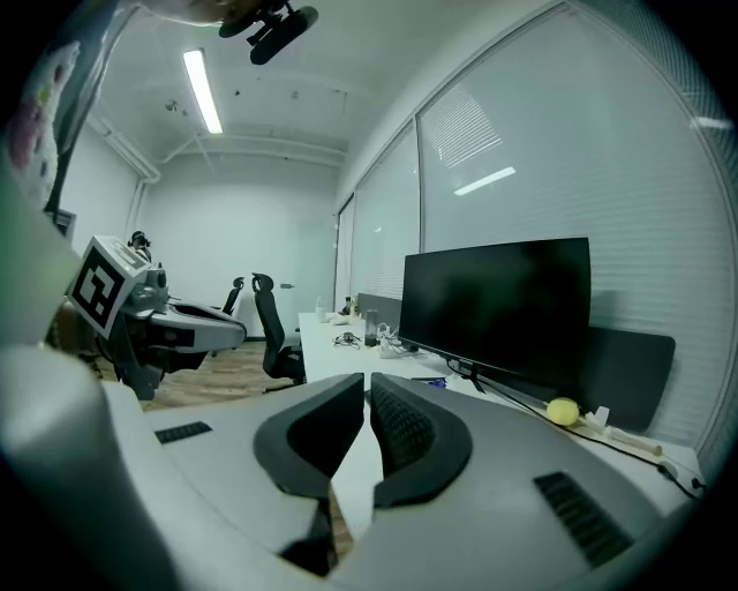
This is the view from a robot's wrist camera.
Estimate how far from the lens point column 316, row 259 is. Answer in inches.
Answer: ~124.3 inches
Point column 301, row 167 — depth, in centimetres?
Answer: ~298.4 centimetres
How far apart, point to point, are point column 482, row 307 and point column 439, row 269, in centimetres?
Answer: ~20.1 centimetres
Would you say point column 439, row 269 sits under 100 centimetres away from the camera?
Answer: Yes
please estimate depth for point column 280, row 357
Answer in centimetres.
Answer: ~126.2 centimetres
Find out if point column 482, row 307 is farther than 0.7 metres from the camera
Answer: No
